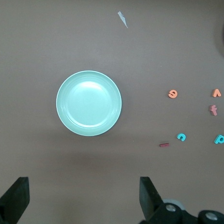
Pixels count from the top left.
Is the green plate at [88, 103] still farther away than 30 centimetres along the line the tool tip is pointing? Answer: Yes
From the hand camera, give the green plate at [88, 103]'s vertical offset from the gripper centerline. Answer: 4.6 centimetres up
